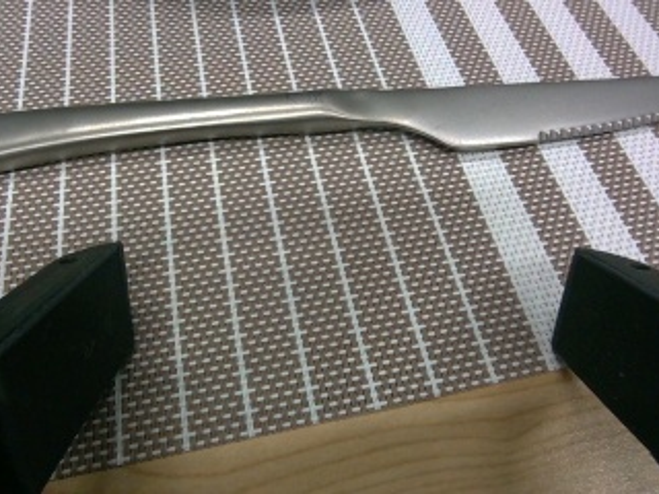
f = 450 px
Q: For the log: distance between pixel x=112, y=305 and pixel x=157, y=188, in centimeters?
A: Estimated: 4.1 cm.
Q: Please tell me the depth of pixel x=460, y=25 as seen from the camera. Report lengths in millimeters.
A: Approximately 141 mm.
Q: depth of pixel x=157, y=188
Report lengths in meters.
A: Looks like 0.108 m.
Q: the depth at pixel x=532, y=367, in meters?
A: That's 0.097 m.
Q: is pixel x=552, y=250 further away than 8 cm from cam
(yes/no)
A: Yes.
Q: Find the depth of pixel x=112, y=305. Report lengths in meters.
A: Pixel x=112, y=305 sits about 0.076 m away.
